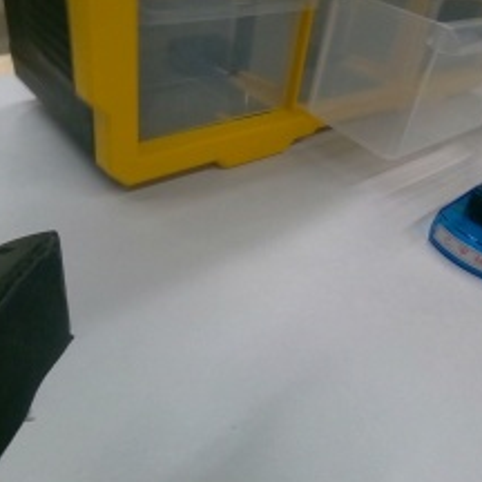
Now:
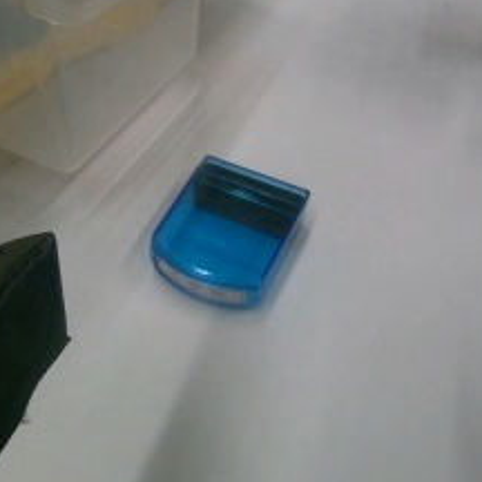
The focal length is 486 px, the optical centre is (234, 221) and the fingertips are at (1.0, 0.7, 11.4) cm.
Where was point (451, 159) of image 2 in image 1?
out of view
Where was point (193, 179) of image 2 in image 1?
[468, 194]
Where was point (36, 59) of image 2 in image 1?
[400, 90]
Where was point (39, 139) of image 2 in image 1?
[375, 138]
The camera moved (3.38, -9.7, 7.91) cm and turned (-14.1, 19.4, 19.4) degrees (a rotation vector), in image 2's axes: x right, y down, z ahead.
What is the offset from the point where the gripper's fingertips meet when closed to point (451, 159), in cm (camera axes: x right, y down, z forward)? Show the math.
Same point in image 1: out of view, so can't triangulate
Depth by eye ≈ 26.8 cm
Right of the camera = (x − centre x) × depth / focal length = (451 − 234) × 26.8 / 486 = 12.0 cm
Down from the camera = (y − centre y) × depth / focal length = (159 − 221) × 26.8 / 486 = -3.4 cm
From the fingertips = (right, down, depth) − fingertips = (12.0, -3.4, 26.8) − (1.0, 0.7, 11.4) = (11.0, -4.1, 15.4) cm
If I closed now, would that point be between the fingertips? no
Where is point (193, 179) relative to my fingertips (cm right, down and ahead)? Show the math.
Same point in image 1: (468, 194)
Lens distortion: small
With the camera's turn undone = (468, 194) rotated by (14.1, -19.4, -19.4) degrees = (257, 31)
Disparity in y = 31 − 179 = -148 px
Pixels from centre = 31 − 221 = -190 px
Depth = (focal length × move down − pixels from centre × move ahead) / disparity = (486 × (-9.7) − (-190) × 7.91) / (-148) = (-4714.2 − (-1502.9)) / (-148) = -3211.3 / (-148) = 21.7 cm
Right of the camera = (x − centre x) × depth / focal length = (193 − 234) × 21.7 / 486 = -1.8 cm
Down from the camera = (y − centre y) × depth / focal length = (179 − 221) × 21.7 / 486 = -1.9 cm
From the fingertips = (right, down, depth) − fingertips = (-1.8, -1.9, 21.7) − (1.0, 0.7, 11.4) = (-2.8, -2.6, 10.3) cm
If I closed now, would that point be between the fingertips? no
